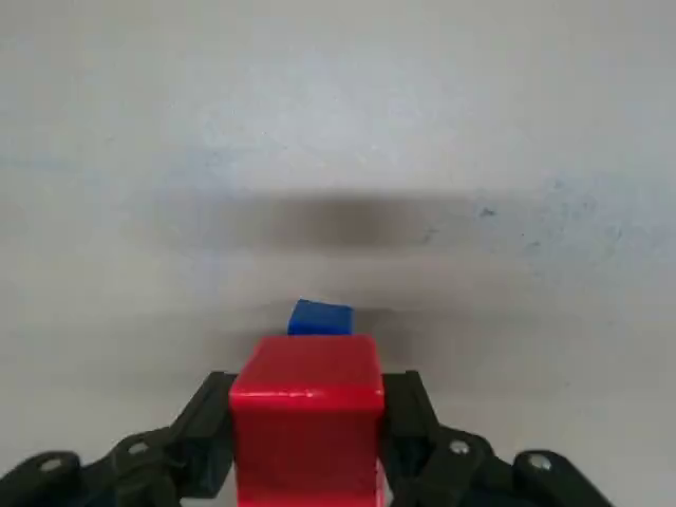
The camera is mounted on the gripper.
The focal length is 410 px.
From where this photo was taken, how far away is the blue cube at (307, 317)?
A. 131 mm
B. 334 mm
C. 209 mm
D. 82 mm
C

